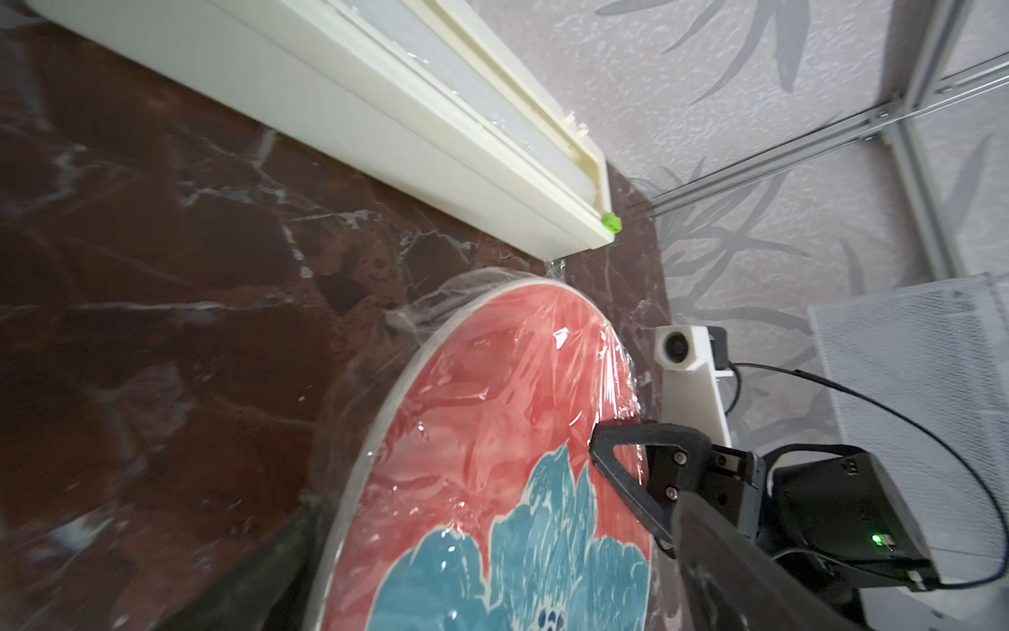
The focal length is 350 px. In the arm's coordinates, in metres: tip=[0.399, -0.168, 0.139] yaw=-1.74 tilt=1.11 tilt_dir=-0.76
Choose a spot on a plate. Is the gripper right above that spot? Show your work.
Plate: pixel (491, 436)
Going straight down, the gripper lands at: (416, 502)
Gap right in the image ≈ 0.035 m
Gap up in the image ≈ 0.021 m
Image right, in the arm's axes = (cos(yaw), sin(yaw)) = (cos(-1.74), sin(-1.74)) = (-0.168, -0.986)
Image up, in the arm's axes = (-sin(yaw), cos(yaw)) = (0.986, -0.168)
Move = gap right * image right + gap up * image up = 0.035 * (-0.168, -0.986) + 0.021 * (0.986, -0.168) = (0.015, -0.038) m
Goal = tip + move = (0.399, -0.168) + (0.015, -0.038) = (0.414, -0.206) m
Length of the move = sqrt(0.015^2 + (-0.038)^2) = 0.041 m
Lined up (within 0.02 m)? 0.041 >= 0.02, so no
